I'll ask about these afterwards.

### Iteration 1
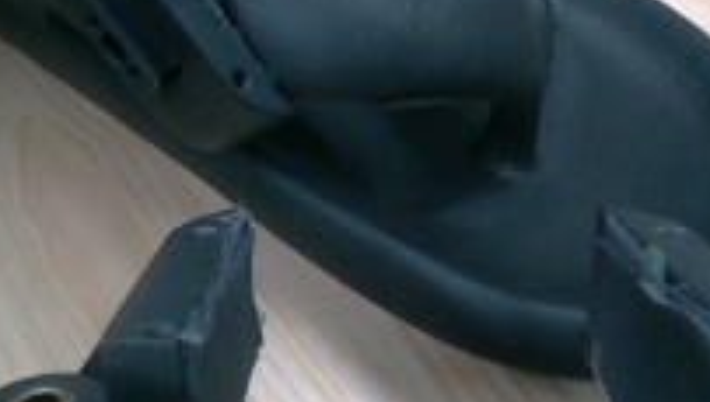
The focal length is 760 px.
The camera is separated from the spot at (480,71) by 0.141 meters.
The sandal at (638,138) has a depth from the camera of 0.167 meters.

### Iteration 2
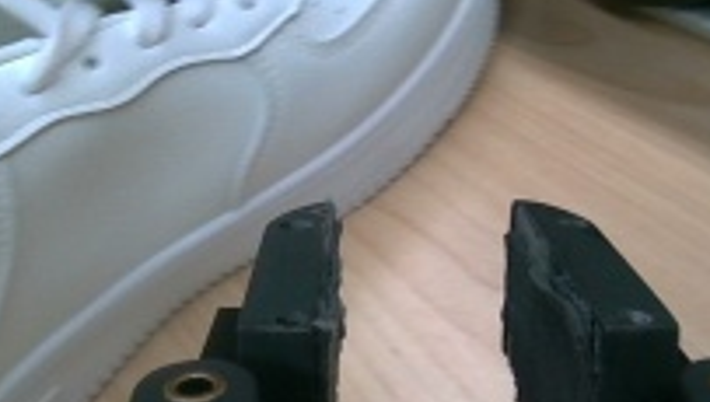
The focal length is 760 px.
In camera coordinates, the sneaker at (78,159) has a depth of 0.180 meters.
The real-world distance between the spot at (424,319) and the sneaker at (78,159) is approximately 0.103 meters.
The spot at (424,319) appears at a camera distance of 0.216 meters.
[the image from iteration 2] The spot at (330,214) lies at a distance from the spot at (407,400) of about 0.108 meters.
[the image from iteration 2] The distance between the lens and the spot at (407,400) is 0.202 meters.
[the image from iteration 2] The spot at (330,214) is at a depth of 0.109 meters.
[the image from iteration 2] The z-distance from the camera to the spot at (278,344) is 0.077 meters.
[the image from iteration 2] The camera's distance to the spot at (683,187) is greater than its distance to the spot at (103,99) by 0.042 meters.
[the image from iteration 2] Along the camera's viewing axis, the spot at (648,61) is 0.256 meters out.
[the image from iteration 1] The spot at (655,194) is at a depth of 0.157 meters.
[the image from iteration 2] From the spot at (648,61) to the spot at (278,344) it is 0.217 meters.
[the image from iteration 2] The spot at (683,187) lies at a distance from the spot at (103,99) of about 0.163 meters.
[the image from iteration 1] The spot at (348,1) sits 0.135 meters from the camera.
